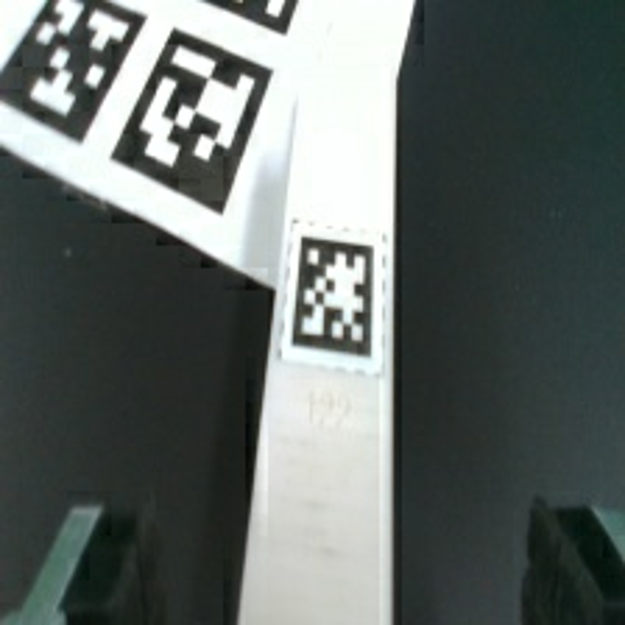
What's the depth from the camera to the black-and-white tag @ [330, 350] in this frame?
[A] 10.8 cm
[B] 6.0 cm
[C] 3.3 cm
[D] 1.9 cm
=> A
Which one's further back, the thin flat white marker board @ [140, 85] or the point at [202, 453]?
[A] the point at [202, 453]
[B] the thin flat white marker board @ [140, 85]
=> B
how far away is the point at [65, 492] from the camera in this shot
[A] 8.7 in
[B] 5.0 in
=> B
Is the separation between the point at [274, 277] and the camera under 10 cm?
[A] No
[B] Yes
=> A
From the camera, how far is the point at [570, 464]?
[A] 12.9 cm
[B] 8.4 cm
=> A
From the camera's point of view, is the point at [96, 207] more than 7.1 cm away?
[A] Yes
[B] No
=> A
